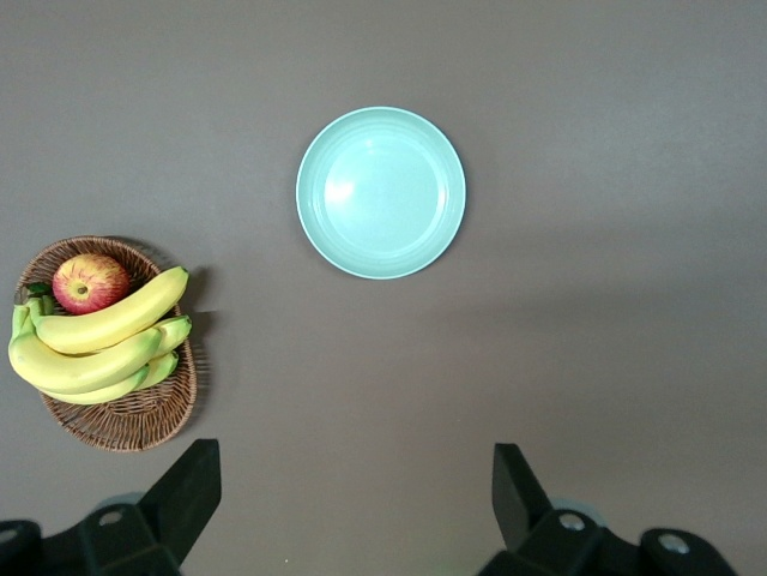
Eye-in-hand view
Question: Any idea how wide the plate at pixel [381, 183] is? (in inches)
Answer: about 7.8 in

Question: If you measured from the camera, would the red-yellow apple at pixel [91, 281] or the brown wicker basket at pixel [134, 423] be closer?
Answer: the red-yellow apple

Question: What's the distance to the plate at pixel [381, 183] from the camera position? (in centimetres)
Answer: about 56.0 cm

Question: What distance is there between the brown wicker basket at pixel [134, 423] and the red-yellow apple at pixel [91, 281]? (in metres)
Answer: about 0.205 m

